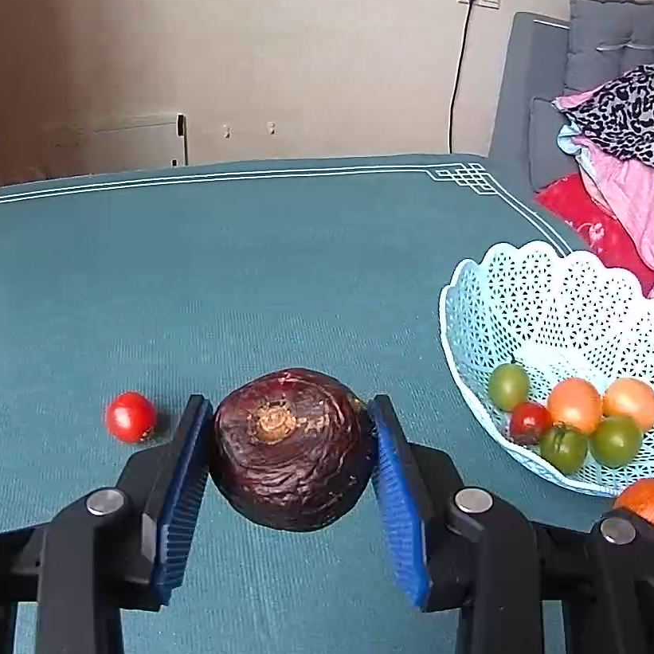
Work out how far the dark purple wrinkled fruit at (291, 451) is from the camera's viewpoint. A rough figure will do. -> roughly 10 cm
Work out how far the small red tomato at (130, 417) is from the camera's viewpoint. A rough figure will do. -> roughly 26 cm
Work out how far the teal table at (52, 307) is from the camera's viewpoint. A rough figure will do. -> roughly 34 cm
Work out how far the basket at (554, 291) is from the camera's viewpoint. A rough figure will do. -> roughly 35 cm
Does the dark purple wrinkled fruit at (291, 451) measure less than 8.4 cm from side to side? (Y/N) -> Y
